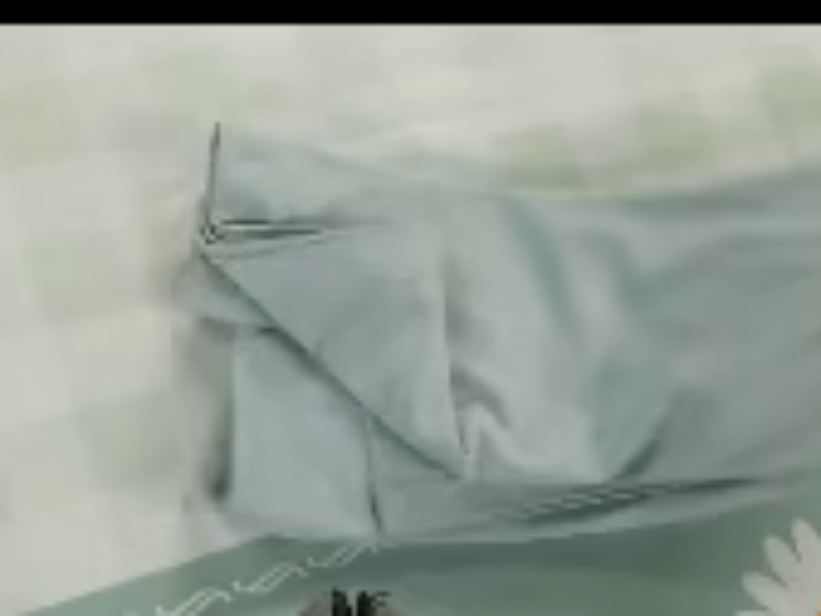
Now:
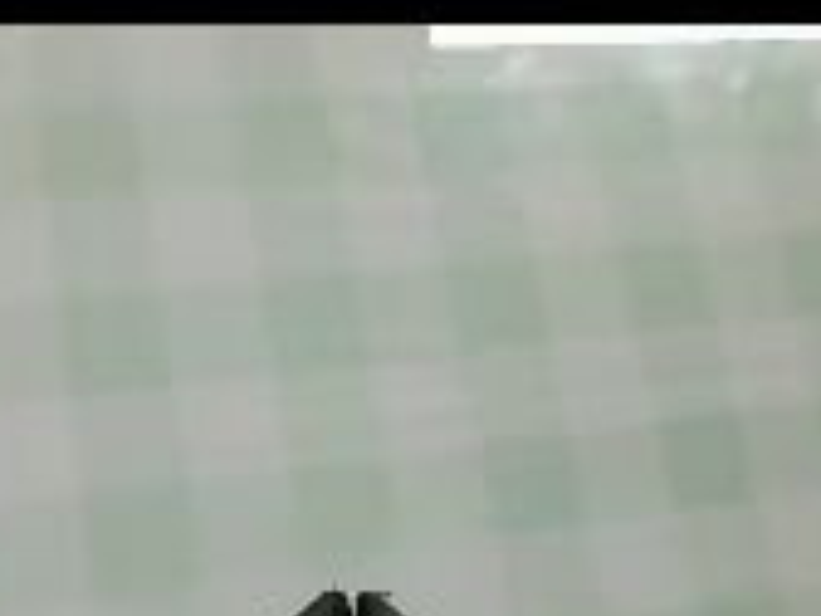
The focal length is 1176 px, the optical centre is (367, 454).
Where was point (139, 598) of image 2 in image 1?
out of view
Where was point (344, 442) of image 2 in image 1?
[67, 221]
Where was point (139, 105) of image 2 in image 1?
out of view
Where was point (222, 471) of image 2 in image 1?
out of view
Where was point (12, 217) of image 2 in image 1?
out of view
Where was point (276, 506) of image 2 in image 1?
[13, 280]
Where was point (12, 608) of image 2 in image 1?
out of view
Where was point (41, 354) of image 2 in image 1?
out of view
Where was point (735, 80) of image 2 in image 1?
out of view
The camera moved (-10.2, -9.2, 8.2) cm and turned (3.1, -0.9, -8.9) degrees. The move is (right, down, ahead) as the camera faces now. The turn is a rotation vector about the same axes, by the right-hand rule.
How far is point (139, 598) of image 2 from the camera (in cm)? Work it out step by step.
In image 1: out of view, so can't triangulate
Depth by eye ≈ 42.5 cm
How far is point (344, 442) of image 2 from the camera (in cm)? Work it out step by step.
In image 1: (67, 221)
Lens distortion: small
Without the rotation = (67, 221) rotated by (-3.1, 0.9, 8.9) degrees = (124, 246)
Shift in x = 124 - 344 = -220 px
Pixels from centre = 124 - 367 = -243 px
Depth = (focal length · move right - pixels from centre · move ahead) / shift = (1176 · (-10.2) - (-243) · 8.2) / (-220) = (-11995.2 - (-1992.6)) / (-220) = -10002.6 / (-220) = 45.5 cm
